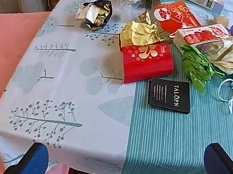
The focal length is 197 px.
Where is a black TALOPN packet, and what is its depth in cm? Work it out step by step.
Position in the image: (169, 96)
Edge pixels: (148, 93), (190, 98)
Size in the image = sqrt((190 - 148)**2 + (98 - 93)**2) = 42 px
Physical size ~ 7.4 cm
Distance from the camera = focal length * physical size / size in the image = 197 * 7.4 / 42 = 34.7 cm
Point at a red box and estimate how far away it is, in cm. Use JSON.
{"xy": [146, 63], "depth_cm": 33.9}
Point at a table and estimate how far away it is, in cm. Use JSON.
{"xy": [68, 117], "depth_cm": 30.3}
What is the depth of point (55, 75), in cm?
34.8
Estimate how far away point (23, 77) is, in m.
0.34
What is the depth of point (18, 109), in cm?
30.4
